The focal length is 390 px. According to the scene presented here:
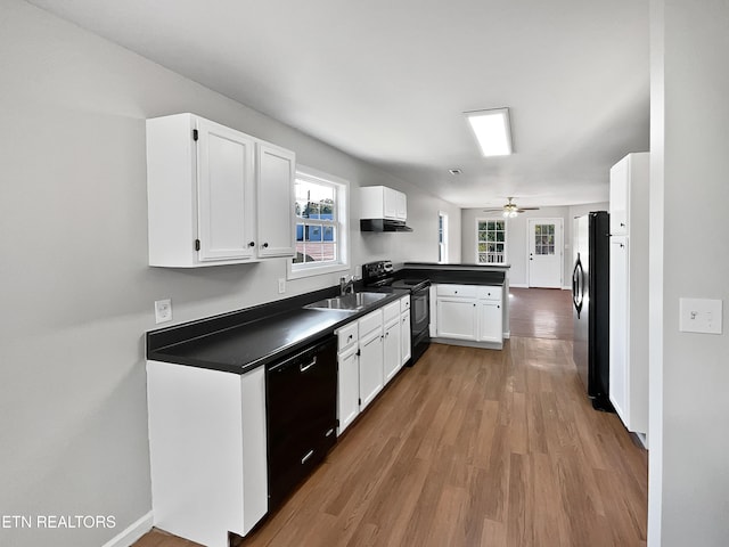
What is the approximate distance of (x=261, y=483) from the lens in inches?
76.0

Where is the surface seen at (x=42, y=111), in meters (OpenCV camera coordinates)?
(-1.30, -0.66, 1.59)

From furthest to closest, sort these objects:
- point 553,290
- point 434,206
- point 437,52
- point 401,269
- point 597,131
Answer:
1. point 553,290
2. point 434,206
3. point 401,269
4. point 597,131
5. point 437,52

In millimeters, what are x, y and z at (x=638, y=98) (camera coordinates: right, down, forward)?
(1832, -1169, 2635)

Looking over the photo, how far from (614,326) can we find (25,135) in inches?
145

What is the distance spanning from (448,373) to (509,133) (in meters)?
2.49

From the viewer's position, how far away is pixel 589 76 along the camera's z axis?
7.50ft

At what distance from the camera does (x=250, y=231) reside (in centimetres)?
233

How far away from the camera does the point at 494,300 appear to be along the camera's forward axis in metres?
5.00

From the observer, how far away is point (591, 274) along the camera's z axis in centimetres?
337

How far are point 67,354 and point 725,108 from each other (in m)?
2.69

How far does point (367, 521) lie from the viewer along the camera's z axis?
6.72ft

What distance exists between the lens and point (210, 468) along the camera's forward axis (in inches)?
73.7

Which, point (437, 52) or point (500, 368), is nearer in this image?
point (437, 52)

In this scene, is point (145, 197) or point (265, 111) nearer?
point (145, 197)

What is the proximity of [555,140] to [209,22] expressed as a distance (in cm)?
321

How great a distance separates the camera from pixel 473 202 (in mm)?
9852

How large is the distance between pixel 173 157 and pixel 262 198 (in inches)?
22.5

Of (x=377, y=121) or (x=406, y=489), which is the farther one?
(x=377, y=121)

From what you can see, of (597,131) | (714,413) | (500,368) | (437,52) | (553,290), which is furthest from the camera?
(553,290)

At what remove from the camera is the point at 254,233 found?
2.37 metres

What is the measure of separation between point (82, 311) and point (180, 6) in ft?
4.41

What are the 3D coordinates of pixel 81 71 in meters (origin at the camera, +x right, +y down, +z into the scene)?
(-1.24, -0.89, 1.73)
